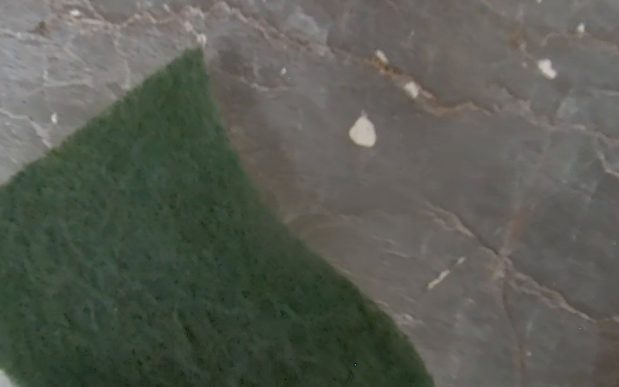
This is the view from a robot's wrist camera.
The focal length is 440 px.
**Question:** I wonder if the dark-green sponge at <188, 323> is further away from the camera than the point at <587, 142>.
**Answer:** no

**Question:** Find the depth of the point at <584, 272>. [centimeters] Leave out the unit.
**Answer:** 15.5

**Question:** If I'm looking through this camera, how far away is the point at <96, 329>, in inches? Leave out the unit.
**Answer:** 3.4

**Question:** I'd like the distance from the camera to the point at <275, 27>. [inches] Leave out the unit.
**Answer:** 4.6

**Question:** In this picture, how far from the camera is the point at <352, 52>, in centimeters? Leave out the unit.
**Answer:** 12.5

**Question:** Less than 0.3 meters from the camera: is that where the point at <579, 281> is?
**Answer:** yes

